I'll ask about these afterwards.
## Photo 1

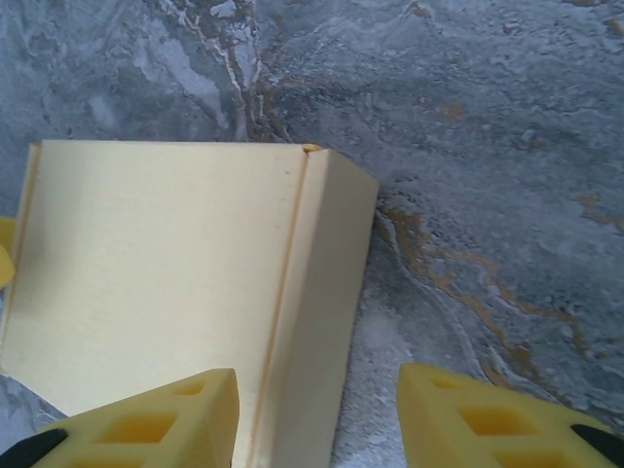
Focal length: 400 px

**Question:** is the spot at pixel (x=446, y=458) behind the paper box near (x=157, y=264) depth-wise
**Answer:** No.

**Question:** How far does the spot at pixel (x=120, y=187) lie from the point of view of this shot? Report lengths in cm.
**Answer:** Close to 14.2 cm.

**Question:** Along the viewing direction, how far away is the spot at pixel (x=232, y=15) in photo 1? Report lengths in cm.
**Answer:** Estimated at 18.2 cm.

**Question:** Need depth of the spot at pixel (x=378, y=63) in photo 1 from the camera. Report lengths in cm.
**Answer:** Approximately 14.2 cm.

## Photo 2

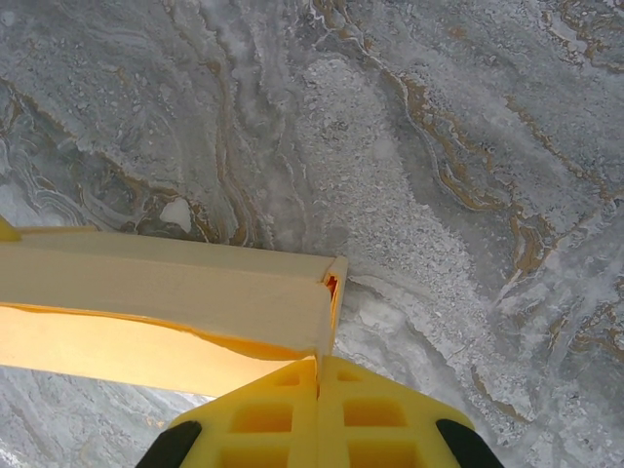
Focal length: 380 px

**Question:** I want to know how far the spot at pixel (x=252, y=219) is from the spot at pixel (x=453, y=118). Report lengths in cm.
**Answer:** Roughly 12.6 cm in a straight line.

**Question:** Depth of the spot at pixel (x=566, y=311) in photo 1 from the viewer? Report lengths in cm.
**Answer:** The spot at pixel (x=566, y=311) in photo 1 sits about 10.6 cm away.

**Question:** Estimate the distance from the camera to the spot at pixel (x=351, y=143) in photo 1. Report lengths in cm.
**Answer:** Looks like 14.4 cm.

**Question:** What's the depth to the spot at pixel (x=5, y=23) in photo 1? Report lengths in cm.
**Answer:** I'd estimate 31.2 cm.

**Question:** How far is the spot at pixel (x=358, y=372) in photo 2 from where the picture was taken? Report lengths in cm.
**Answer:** The spot at pixel (x=358, y=372) in photo 2 sits about 8.3 cm away.

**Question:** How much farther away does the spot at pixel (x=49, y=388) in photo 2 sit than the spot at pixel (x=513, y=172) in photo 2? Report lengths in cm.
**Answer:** About 3.9 cm.

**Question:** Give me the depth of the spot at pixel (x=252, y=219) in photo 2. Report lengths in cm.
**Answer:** Around 22.3 cm.

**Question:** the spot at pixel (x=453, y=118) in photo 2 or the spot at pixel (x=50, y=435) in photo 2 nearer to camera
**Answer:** It's the spot at pixel (x=453, y=118) in photo 2.

